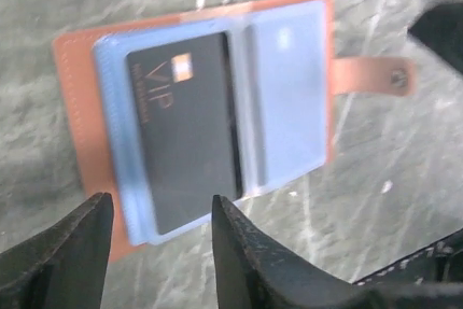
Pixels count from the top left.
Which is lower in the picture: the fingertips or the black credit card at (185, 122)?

The fingertips are lower in the picture.

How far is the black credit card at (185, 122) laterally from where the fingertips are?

Should be 0.1 cm to the right.

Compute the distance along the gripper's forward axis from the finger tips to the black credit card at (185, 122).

Around 5.1 cm to go.

